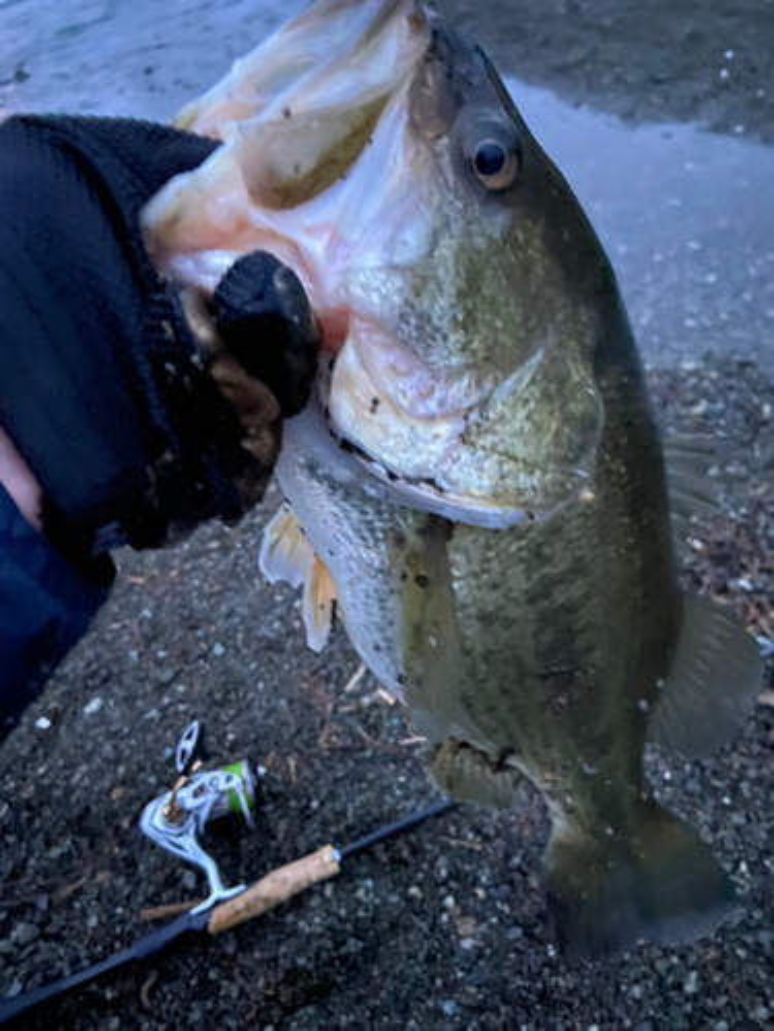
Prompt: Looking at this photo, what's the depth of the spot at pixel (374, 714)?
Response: Depth: 0.973 m.

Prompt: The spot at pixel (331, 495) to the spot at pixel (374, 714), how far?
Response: 0.405 m or so.

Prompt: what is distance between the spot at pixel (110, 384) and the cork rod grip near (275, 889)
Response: About 0.438 m, straight-line.

